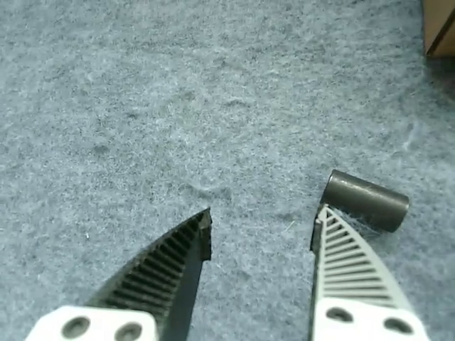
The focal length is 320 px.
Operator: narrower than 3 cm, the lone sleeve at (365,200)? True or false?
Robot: true
